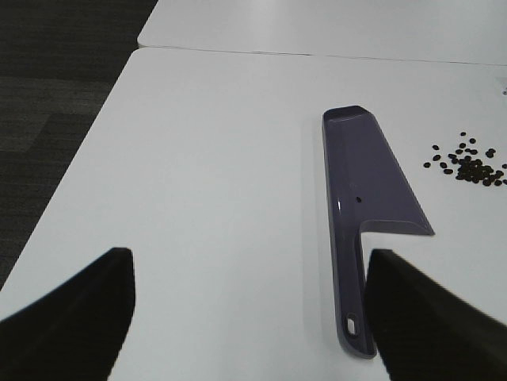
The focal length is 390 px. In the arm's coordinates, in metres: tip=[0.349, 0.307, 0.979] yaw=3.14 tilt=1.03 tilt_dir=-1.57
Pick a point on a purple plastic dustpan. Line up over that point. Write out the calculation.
Purple plastic dustpan: at (364, 182)
Spot straight below the gripper: below the image
Offset right in the image ≈ 0.143 m
Offset up in the image ≈ 0.239 m
Image right, in the arm's axes = (cos(yaw), sin(yaw)) = (cos(3.14), sin(3.14)) = (-1.000, 0.002)
Image up, in the arm's axes = (-sin(yaw), cos(yaw)) = (-0.002, -1.000)
Move = offset right * image right + offset up * image up = 0.143 * (-1.000, 0.002) + 0.239 * (-0.002, -1.000) = (-0.143, -0.239) m
Target = tip + move = (0.349, 0.307) + (-0.143, -0.239) = (0.206, 0.068) m
Distance to move = sqrt((-0.143)^2 + (-0.239)^2) = 0.279 m
Lined up to begin with (within 0.02 m)? 0.279 >= 0.02, so no
